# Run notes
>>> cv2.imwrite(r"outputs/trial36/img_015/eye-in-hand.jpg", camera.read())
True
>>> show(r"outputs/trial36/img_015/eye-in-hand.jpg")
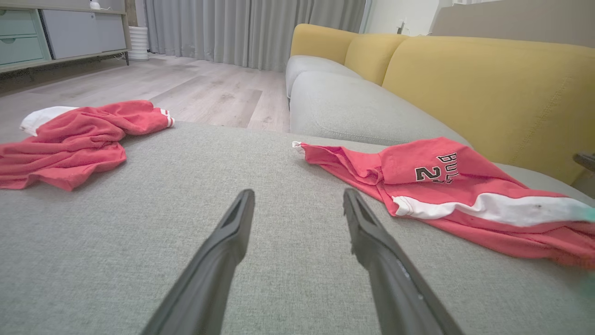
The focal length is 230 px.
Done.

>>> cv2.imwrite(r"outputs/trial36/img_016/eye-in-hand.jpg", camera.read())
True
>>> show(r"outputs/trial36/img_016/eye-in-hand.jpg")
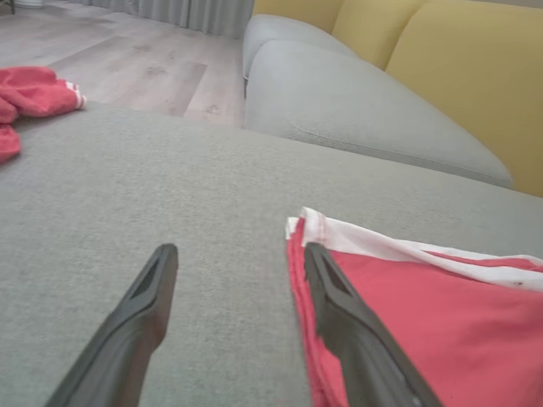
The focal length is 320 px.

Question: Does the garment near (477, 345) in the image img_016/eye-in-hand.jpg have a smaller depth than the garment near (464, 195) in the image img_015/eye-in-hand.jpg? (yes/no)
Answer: yes

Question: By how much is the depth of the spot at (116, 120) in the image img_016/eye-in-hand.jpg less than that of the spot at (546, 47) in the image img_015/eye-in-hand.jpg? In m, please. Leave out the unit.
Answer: 0.23

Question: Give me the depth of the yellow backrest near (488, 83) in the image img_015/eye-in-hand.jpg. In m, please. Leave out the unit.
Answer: 0.75

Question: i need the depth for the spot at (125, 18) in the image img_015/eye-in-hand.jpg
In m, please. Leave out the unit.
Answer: 2.18

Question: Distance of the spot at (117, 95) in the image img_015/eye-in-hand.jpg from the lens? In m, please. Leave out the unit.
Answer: 1.54

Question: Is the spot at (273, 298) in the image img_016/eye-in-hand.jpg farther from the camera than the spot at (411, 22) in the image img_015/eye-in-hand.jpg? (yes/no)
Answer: no

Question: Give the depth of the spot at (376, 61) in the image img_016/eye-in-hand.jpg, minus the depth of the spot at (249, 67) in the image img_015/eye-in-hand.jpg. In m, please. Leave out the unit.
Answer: -1.73

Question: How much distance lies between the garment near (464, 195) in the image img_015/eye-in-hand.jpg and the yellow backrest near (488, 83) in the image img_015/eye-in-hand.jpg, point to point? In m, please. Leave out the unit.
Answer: 0.72

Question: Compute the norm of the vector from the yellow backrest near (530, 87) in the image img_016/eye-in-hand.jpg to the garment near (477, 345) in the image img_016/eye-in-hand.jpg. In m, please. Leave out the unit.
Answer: 0.88

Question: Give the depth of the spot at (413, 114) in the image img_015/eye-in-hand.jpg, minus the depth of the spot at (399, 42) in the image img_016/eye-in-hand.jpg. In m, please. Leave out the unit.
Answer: -0.71

